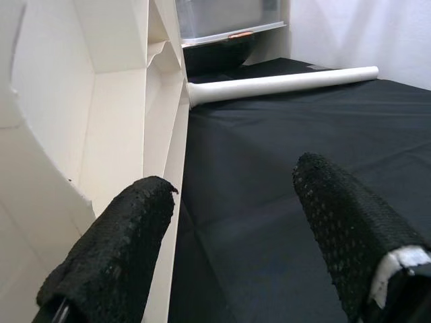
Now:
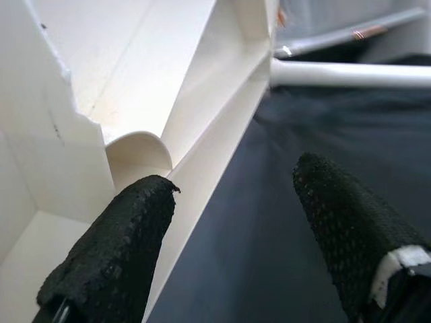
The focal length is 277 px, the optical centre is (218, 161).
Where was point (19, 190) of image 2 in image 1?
out of view
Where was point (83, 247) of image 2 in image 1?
on the gripper
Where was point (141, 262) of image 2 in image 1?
on the gripper
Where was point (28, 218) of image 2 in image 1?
out of view
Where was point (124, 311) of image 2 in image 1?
on the gripper
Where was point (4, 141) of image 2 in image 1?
out of view
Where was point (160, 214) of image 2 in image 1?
on the gripper
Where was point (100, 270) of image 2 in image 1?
on the gripper
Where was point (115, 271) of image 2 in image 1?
on the gripper
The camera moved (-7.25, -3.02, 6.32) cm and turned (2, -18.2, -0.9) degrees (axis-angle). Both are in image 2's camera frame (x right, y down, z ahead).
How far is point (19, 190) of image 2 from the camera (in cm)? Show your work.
Same point in image 1: out of view, so can't triangulate
Depth ≈ 11.4 cm
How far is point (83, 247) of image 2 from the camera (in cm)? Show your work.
Same point in image 1: it moves with the camera, so can't triangulate
Depth ≈ 6.1 cm
